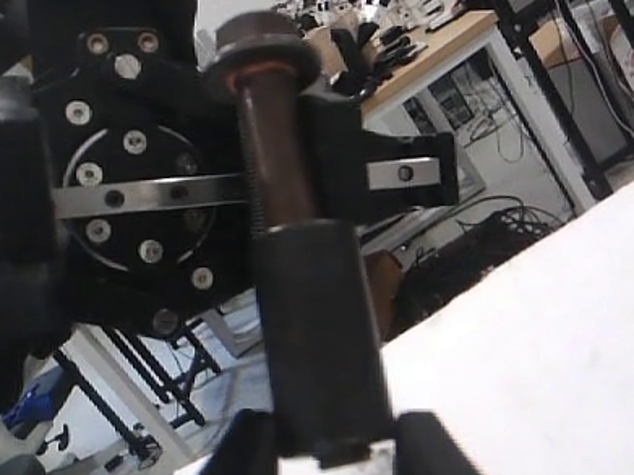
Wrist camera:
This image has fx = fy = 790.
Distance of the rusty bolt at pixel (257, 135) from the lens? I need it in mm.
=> 134 mm
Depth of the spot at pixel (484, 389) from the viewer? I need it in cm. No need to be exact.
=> 58 cm
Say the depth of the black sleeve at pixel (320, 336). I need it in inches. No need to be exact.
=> 5 in
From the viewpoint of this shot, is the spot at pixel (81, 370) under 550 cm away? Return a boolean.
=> True
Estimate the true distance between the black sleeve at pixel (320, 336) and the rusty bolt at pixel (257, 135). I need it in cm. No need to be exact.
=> 4 cm
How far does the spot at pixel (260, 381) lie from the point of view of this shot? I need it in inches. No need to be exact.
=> 107 in
